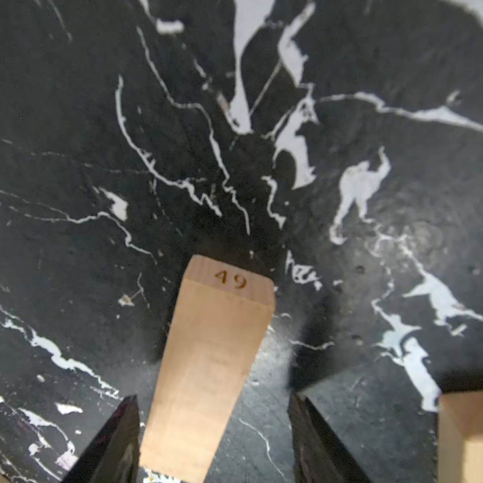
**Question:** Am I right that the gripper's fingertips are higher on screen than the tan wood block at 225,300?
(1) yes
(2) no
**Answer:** 2

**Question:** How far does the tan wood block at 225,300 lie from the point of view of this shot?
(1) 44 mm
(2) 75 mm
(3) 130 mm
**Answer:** 2

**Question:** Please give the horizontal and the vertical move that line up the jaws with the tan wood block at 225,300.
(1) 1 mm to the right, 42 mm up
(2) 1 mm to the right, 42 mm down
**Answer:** 1

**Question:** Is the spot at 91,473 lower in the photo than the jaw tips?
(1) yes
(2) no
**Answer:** 1

